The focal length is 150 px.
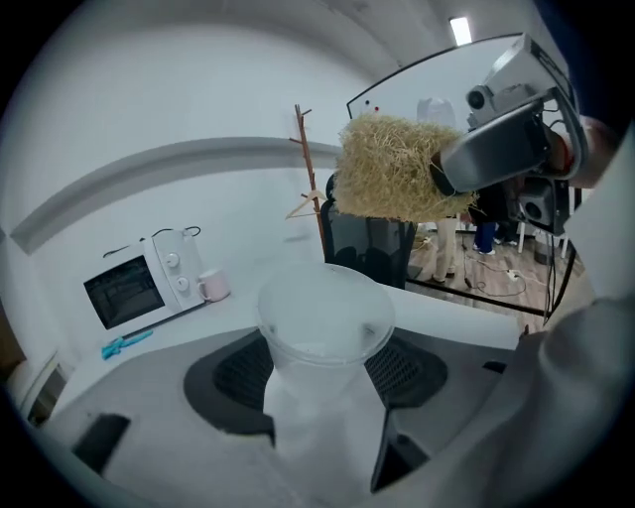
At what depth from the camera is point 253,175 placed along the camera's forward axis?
34.18 inches

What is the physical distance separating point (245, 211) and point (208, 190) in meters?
0.257

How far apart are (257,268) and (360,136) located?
72.0 cm

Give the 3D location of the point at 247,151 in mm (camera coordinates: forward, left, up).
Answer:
(815, 455, 657)

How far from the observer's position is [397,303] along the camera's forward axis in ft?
0.875

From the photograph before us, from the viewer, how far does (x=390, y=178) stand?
64 mm

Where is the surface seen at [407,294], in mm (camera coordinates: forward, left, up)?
(282, -189, -89)

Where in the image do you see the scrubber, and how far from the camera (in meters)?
[392, 168], 0.061 meters

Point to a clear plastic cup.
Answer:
(324, 333)

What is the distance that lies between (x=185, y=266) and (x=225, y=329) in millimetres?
233

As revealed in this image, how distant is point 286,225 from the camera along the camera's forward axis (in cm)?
105.7

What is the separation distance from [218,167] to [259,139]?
297mm

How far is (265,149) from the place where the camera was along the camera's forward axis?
881 millimetres

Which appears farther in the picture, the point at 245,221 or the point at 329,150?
the point at 329,150

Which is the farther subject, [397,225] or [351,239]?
[351,239]

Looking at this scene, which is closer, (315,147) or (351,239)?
(351,239)

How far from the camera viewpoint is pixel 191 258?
1.333ft

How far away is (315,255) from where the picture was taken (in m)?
1.251

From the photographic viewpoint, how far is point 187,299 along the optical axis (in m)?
0.358
